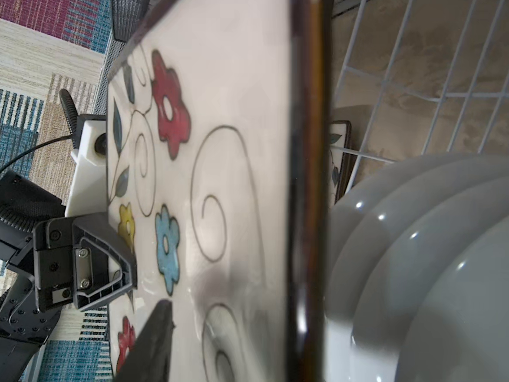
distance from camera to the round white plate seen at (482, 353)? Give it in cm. 11.6 cm.
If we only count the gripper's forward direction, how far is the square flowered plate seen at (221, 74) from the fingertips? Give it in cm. 0.9 cm.
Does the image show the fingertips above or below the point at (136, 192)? Below.
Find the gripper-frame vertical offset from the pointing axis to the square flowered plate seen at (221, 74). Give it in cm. Up 7.1 cm.
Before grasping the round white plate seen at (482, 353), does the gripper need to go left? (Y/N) N.
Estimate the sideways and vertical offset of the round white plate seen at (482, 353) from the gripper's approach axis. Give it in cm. Right 10.7 cm, then down 3.2 cm.
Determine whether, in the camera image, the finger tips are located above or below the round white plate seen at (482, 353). Above.
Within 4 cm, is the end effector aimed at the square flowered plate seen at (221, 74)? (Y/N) N.
